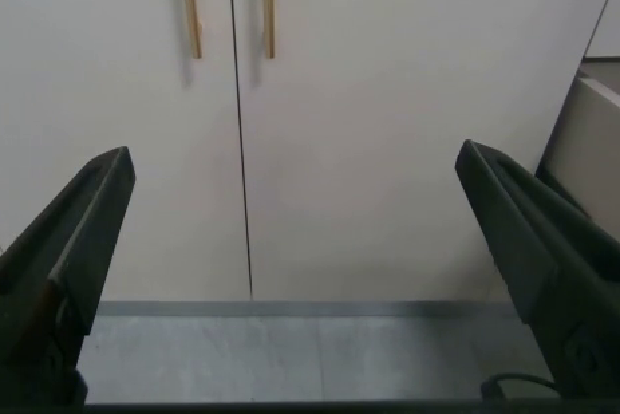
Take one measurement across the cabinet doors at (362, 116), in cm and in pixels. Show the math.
Actual span: about 40.1 cm
Edges: (243, 116), (556, 116)
Span in pixels = 556 - 243 = 313 px
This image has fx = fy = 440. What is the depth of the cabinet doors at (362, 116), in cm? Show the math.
Depth = focal length * actual span / span in pixels = 440 * 40.1 / 313 = 56.4 cm
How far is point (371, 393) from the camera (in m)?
0.758
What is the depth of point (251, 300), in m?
0.779
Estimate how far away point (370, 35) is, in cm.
49.1
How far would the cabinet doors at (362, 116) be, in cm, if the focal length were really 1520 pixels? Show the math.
Depth = focal length * actual span / span in pixels = 1520 * 40.1 / 313 = 194.7 cm
